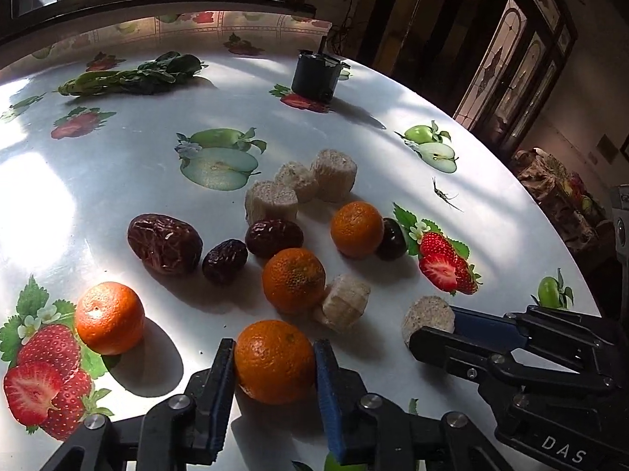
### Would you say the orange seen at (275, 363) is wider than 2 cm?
Yes

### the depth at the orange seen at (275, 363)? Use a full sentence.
The camera is separated from the orange seen at (275, 363) by 100 mm.

